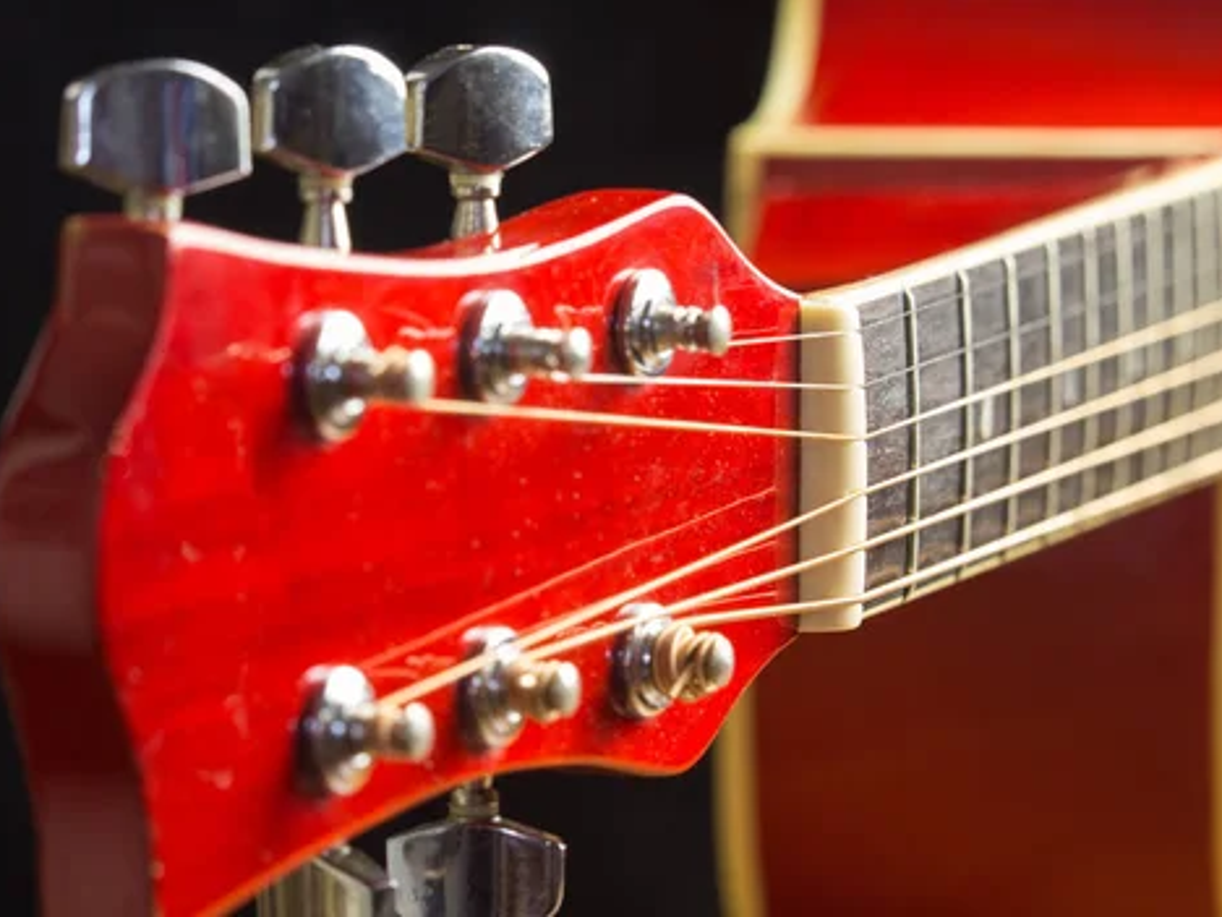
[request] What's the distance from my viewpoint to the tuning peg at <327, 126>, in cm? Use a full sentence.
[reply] From the viewpoint of this photo, the tuning peg at <327, 126> is 46.2 cm away.
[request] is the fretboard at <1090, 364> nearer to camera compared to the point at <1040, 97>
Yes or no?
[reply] Yes.
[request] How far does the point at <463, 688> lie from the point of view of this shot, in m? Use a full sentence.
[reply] From the lens, the point at <463, 688> is about 0.479 m away.
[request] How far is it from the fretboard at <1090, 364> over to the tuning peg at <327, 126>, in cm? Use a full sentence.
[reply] A straight line from the fretboard at <1090, 364> to the tuning peg at <327, 126> would be 21.0 cm long.
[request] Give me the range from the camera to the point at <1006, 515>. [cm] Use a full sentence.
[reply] The camera sees the point at <1006, 515> at a depth of 59.5 cm.
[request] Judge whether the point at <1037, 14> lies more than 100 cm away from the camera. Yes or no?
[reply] No.
